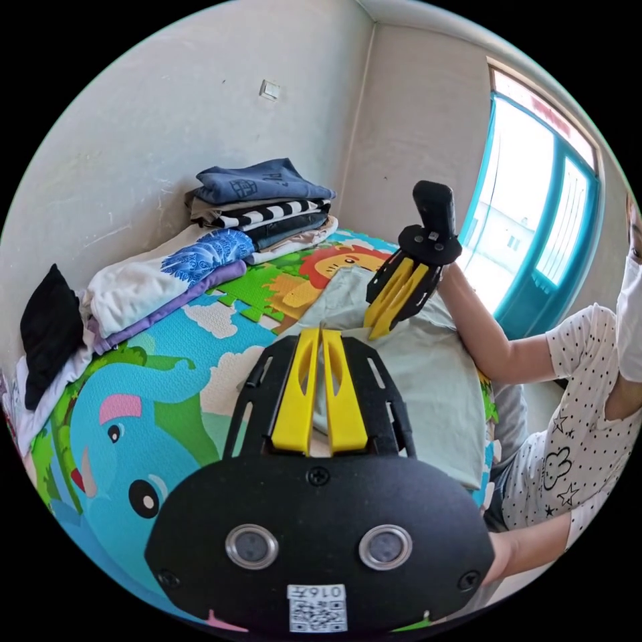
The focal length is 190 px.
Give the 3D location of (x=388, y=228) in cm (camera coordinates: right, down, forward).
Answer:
(65.8, -98.2, 167.4)

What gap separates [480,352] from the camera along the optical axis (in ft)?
1.019

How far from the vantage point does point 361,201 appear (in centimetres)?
165.1

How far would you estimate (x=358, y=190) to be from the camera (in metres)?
1.603

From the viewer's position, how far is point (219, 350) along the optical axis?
30.2 centimetres

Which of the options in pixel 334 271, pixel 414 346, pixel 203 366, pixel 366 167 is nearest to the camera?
pixel 203 366

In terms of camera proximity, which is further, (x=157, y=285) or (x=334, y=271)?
(x=334, y=271)

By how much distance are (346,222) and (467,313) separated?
6.152ft

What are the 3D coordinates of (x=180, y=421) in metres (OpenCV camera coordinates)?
(-0.198, 0.132, 0.197)

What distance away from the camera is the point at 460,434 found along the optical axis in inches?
8.58

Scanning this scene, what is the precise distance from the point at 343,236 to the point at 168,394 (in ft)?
3.033

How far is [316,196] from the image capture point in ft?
1.909

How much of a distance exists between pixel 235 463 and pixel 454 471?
296mm

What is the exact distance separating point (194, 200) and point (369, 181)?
167.7 centimetres

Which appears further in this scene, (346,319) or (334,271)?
(334,271)

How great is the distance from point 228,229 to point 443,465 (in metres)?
0.668

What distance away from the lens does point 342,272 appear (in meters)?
0.544

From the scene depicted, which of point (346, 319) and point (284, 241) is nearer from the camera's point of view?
point (346, 319)

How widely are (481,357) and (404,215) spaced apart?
1.725 meters

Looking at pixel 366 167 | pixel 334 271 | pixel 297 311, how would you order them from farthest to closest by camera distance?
pixel 366 167
pixel 334 271
pixel 297 311

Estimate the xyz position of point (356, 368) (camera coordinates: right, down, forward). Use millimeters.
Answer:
(17, 20, 90)

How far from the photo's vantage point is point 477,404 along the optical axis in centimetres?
25.6

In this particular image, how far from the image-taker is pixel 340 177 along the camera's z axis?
151.1cm
